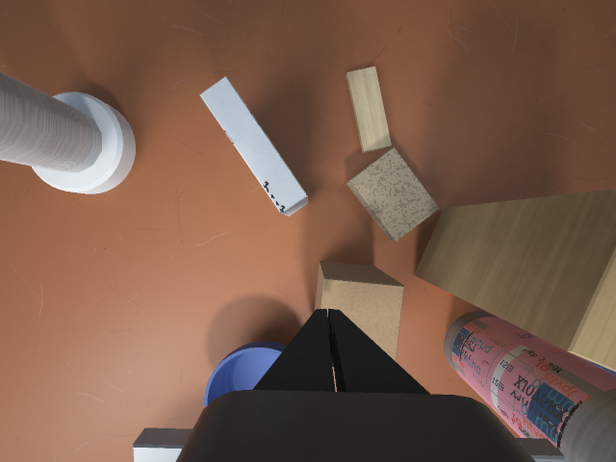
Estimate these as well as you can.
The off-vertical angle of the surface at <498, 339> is 0 degrees.
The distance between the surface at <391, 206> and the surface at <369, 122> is 83 millimetres.
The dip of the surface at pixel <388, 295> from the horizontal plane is 0 degrees.
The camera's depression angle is 88 degrees.
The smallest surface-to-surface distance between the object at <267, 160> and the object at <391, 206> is 42 millimetres.
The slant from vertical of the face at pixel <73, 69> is 90 degrees.
